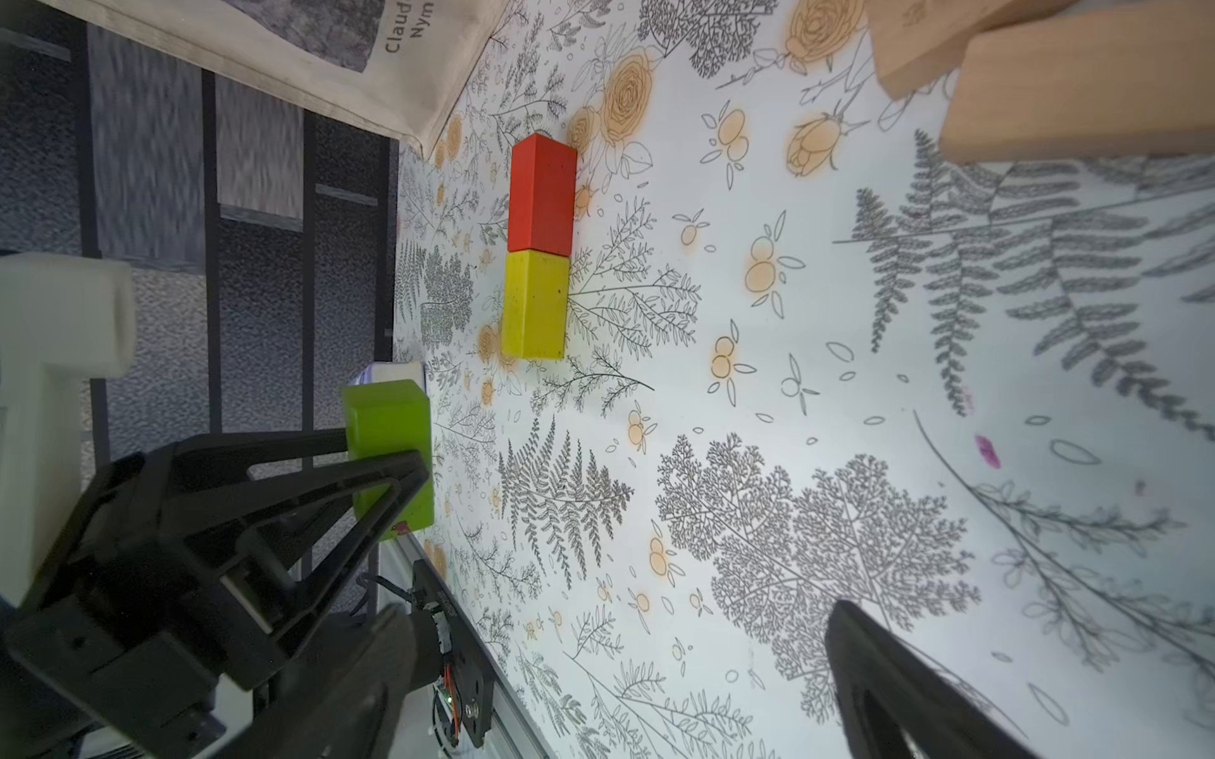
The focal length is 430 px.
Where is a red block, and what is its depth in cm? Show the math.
Pixel: (542, 159)
Opposite edges: (510, 192), (574, 196)
Size in pixels = √((574 - 510)² + (196 - 192)²) = 64 px
True size ≈ 3.8 cm
Distance = focal length · true size / size in pixels = 430 · 3.8 / 64 = 25.5 cm
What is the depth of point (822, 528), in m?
0.148
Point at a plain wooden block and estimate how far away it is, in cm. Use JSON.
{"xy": [1098, 83], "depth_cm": 9.0}
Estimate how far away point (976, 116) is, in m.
0.105
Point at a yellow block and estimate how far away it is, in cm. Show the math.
Pixel: (538, 272)
Opposite edges: (504, 302), (566, 307)
Size in pixels = √((566 - 504)² + (307 - 302)²) = 62 px
True size ≈ 3.8 cm
Distance = focal length · true size / size in pixels = 430 · 3.8 / 62 = 26.4 cm
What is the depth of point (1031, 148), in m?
0.101
